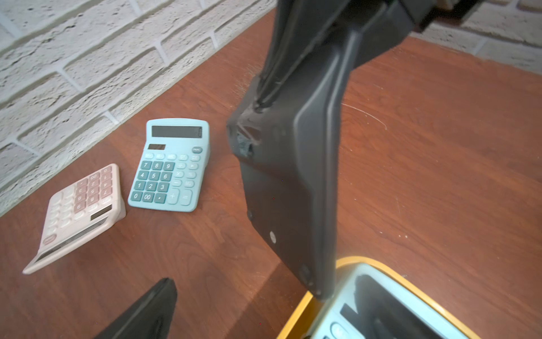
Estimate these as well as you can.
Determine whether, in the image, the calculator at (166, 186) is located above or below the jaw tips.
above

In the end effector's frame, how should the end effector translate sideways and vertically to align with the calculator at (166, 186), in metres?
0.159 metres left and 0.064 metres down

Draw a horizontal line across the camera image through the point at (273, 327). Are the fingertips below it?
no

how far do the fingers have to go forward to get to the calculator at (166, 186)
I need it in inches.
7.8 inches

